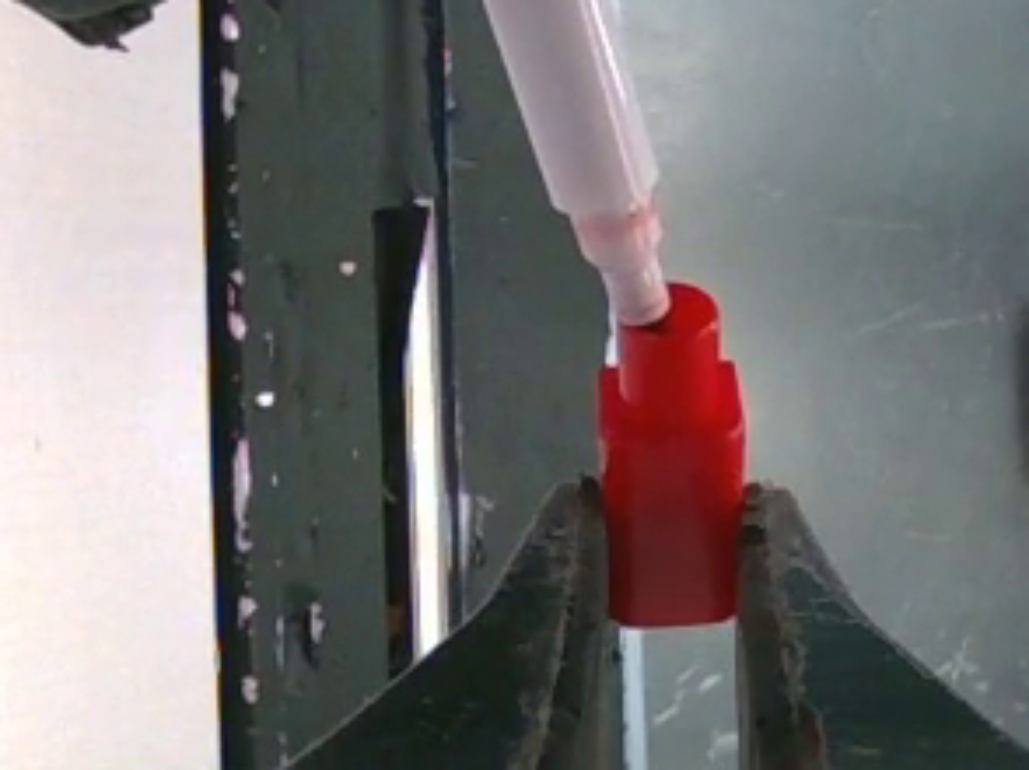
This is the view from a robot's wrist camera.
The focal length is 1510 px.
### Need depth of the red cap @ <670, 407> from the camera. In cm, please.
13.0 centimetres

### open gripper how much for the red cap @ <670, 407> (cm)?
1.2 centimetres

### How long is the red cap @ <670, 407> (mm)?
31 millimetres

